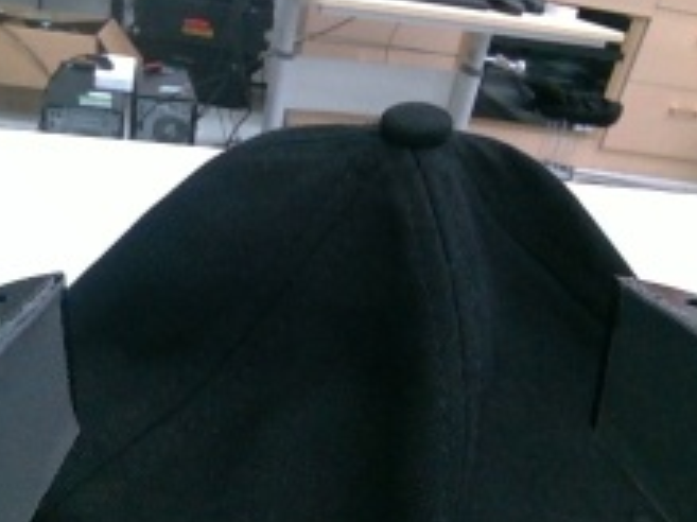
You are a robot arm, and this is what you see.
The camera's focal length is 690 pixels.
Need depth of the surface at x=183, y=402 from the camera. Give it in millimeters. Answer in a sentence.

The surface at x=183, y=402 appears at a camera distance of 151 mm.

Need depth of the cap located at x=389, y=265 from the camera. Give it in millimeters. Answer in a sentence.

The cap located at x=389, y=265 appears at a camera distance of 148 mm.

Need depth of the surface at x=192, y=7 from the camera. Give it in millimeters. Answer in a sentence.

The surface at x=192, y=7 appears at a camera distance of 2672 mm.

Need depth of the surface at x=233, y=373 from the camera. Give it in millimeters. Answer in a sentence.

The surface at x=233, y=373 appears at a camera distance of 152 mm.

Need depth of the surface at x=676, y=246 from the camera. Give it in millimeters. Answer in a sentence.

The surface at x=676, y=246 appears at a camera distance of 461 mm.

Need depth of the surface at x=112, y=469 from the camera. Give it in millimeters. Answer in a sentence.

The surface at x=112, y=469 appears at a camera distance of 145 mm.

